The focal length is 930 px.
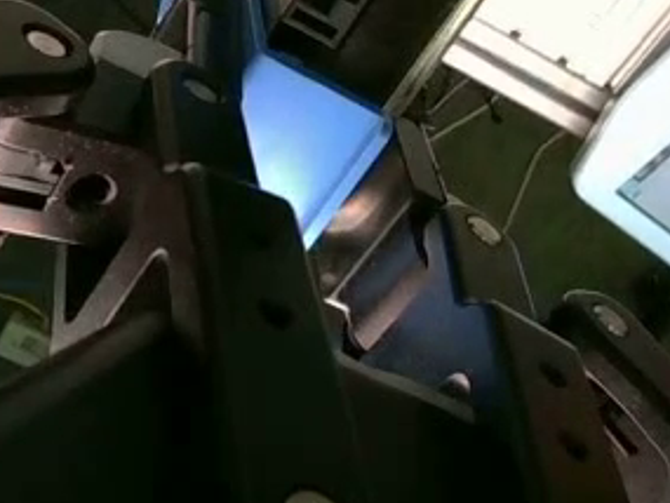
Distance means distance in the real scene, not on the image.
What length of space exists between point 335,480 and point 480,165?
164.4 cm

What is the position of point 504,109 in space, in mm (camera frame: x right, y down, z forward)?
(288, -246, 1624)

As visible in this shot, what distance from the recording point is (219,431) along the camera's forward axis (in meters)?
0.07

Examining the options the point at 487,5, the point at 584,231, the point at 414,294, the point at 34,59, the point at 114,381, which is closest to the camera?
the point at 114,381

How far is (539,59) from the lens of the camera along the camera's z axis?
2.071 ft

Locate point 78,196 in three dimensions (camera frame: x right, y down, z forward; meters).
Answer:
(-0.031, -0.007, 0.109)

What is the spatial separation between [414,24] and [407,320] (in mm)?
43

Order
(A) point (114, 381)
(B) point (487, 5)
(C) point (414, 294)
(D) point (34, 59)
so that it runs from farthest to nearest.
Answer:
(B) point (487, 5) > (C) point (414, 294) > (D) point (34, 59) > (A) point (114, 381)

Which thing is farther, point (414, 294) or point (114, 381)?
point (414, 294)

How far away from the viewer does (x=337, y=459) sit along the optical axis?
0.07 metres

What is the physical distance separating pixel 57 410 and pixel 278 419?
17 mm

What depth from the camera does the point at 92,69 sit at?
107 millimetres

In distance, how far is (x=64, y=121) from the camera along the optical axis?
4.08 inches

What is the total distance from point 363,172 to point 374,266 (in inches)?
0.59

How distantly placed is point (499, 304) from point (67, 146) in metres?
0.05

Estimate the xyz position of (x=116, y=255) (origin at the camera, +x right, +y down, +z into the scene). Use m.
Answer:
(-0.027, 0.000, 0.113)

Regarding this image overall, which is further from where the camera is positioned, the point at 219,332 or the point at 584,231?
the point at 584,231

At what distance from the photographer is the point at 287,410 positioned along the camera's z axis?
0.08 metres

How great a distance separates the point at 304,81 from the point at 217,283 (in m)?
0.05

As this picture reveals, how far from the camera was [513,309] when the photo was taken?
0.11m

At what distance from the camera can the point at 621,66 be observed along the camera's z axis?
64.0 cm

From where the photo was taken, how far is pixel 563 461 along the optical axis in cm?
9.0

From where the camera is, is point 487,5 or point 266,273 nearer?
point 266,273
